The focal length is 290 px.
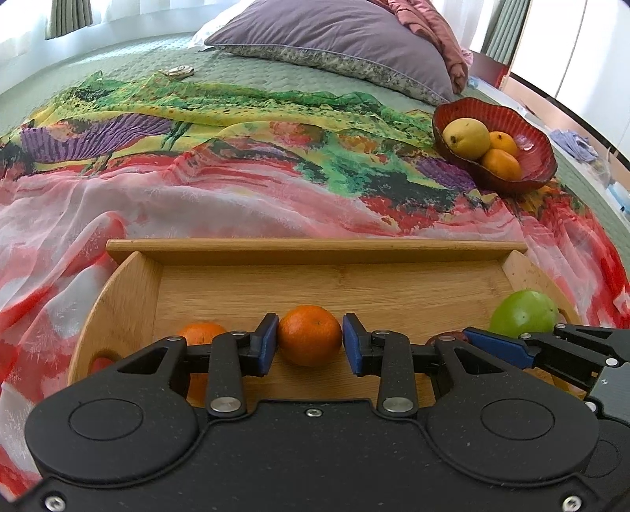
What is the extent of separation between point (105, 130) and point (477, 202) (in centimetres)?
48.1

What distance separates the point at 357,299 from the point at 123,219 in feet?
0.631

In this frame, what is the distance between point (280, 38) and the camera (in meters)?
0.593

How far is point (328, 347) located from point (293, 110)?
0.348 metres

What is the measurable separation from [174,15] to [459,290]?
151.3cm

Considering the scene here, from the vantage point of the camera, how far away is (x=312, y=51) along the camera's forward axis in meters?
0.597

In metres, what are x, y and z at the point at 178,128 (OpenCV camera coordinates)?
(-0.167, -0.147, 0.315)

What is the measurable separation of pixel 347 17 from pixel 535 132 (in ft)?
1.733

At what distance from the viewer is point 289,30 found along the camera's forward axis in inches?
22.93

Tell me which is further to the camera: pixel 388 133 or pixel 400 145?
pixel 388 133

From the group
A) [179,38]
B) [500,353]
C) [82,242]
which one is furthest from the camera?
[179,38]

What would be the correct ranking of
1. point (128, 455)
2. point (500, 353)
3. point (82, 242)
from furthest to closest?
point (82, 242) > point (500, 353) > point (128, 455)

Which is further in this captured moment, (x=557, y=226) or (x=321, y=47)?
(x=321, y=47)

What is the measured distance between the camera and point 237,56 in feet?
2.181

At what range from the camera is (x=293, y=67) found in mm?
620

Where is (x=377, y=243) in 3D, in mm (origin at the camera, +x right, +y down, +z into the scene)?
(46, -3, 207)

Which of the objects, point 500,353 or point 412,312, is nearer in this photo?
point 500,353

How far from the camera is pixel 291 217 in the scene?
233 mm

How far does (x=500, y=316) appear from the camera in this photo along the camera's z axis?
0.546ft

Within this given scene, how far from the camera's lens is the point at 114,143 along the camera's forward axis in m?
0.282

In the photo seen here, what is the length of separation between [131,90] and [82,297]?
1.571ft

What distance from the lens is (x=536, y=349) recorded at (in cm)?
12.1

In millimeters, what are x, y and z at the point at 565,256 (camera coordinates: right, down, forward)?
(320, 12, 271)
